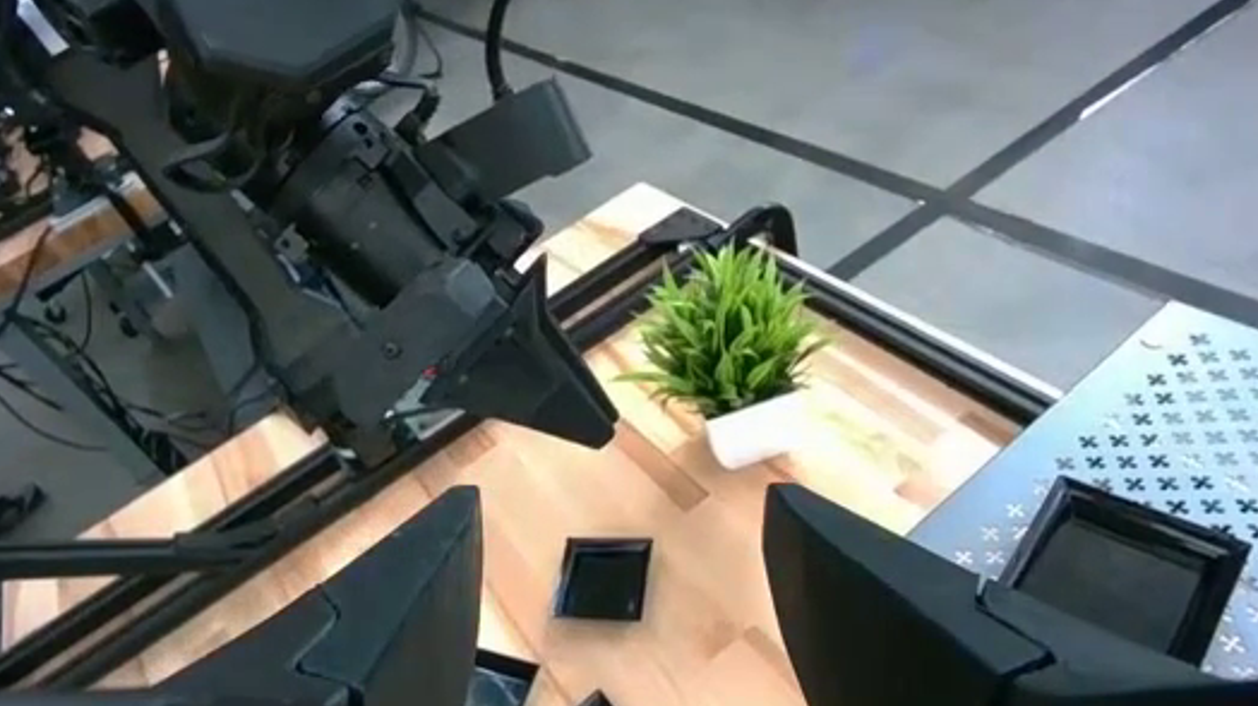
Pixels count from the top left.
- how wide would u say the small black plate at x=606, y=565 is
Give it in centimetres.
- 6.0 centimetres
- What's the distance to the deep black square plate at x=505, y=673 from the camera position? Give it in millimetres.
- 501 millimetres
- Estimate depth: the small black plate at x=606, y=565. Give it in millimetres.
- 541 millimetres
